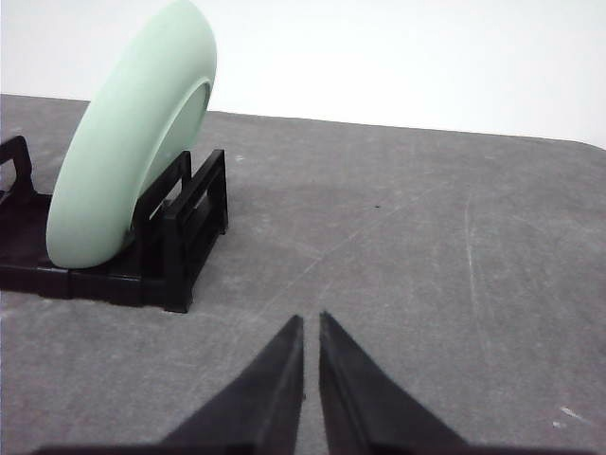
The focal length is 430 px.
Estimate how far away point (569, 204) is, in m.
0.498
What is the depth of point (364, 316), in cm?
31.3
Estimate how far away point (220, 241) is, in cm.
38.6
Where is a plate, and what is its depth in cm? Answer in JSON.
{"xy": [144, 116], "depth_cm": 22.8}
